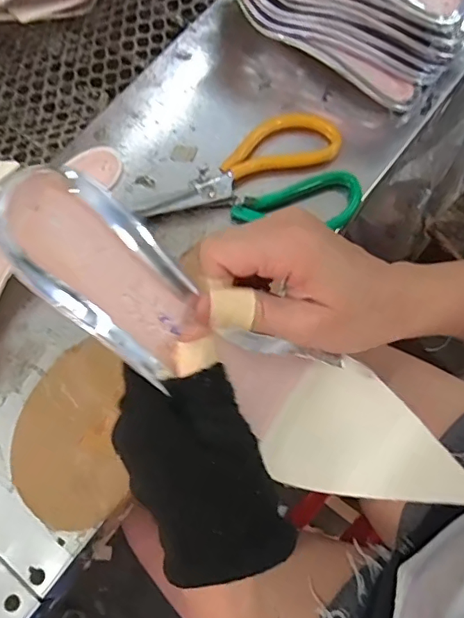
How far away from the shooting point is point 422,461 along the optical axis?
0.272 m

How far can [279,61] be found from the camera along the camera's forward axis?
502 millimetres

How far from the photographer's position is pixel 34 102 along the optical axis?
0.499 meters

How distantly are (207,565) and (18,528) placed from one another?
0.198m

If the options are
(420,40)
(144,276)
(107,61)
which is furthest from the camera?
(107,61)

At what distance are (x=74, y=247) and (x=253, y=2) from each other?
1.134 feet

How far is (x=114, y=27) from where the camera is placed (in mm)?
521

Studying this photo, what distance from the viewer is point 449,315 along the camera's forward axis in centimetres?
27.8

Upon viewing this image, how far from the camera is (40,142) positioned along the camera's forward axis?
479mm

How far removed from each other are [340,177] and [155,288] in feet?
0.812

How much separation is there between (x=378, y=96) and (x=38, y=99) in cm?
31.2

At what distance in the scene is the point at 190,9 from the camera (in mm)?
529

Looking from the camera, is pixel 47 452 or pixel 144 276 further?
pixel 47 452

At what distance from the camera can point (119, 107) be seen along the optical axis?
18.73 inches

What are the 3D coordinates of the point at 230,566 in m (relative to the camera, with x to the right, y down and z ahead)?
(-0.001, 0.111, 0.211)

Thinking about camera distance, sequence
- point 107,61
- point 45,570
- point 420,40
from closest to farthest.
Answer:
point 45,570
point 420,40
point 107,61

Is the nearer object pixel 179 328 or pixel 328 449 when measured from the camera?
pixel 179 328

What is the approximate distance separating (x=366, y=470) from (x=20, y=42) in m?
0.520

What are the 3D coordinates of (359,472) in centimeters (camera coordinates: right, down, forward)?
(6.7, 8.8, 26.6)

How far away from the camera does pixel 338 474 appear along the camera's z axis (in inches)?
10.39

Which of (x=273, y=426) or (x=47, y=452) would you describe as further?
(x=47, y=452)

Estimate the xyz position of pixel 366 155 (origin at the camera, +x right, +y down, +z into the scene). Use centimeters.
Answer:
(14.1, -15.8, 56.1)

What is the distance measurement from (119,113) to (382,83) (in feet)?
0.760
